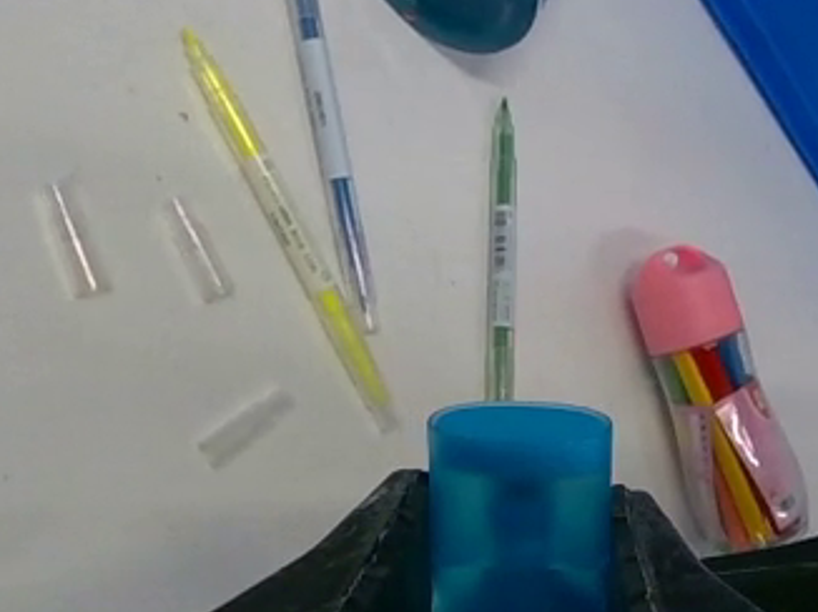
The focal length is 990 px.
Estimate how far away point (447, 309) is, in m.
0.366
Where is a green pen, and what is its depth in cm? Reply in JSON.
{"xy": [500, 224], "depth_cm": 38.2}
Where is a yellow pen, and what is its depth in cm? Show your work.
Pixel: (217, 91)
Edge pixels: (185, 30), (393, 425)
Apparent size = √((393 - 185)² + (425 - 30)²) = 446 px
Actual size ≈ 14.4 cm
Distance from the camera = focal length · actual size / apparent size = 990 · 14.4 / 446 = 32.0 cm
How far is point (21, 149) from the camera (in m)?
0.278
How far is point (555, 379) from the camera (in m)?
0.396
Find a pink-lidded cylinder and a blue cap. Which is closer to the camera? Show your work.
Pink-lidded cylinder: at (741, 467), depth ≈ 40.8 cm
Blue cap: at (518, 467), depth ≈ 13.4 cm
Depths: 13.4 < 40.8
Closer to the camera: blue cap
